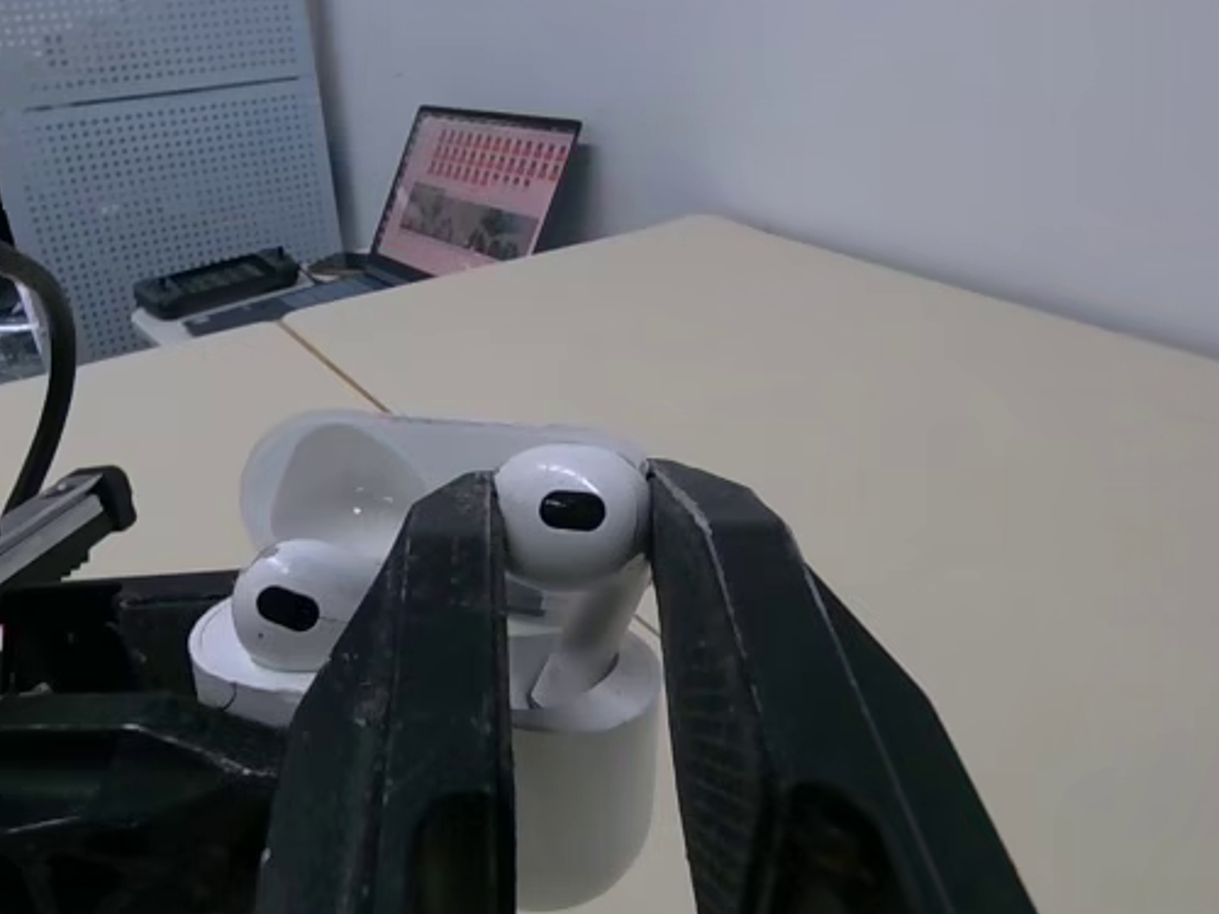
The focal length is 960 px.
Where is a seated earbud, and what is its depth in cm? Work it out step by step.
Pixel: (298, 595)
Opposite edges: (256, 662), (326, 545)
Apparent span = √((326 - 256)² + (662 - 545)²) = 136 px
Physical span ≈ 1.5 cm
Distance = focal length × physical span / apparent span = 960 × 1.5 / 136 = 10.6 cm
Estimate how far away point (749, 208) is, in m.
0.833
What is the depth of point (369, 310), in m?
0.702
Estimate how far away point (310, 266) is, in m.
1.168
